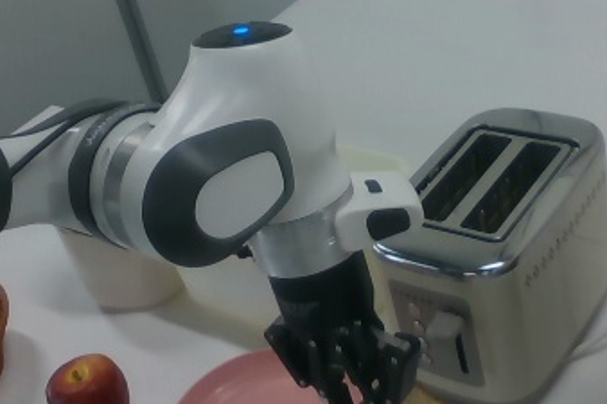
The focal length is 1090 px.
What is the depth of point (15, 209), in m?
0.724
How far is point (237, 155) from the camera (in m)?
0.685
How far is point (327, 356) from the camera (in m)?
0.853
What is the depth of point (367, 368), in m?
0.853
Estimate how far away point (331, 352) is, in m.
0.848
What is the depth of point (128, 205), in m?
0.681
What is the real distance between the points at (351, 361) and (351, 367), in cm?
0.6
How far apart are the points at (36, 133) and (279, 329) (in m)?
0.261
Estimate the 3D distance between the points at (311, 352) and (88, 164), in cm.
24.5
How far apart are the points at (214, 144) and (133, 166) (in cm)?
5.2
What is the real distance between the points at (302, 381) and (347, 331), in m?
0.089
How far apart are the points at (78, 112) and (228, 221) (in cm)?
15.4
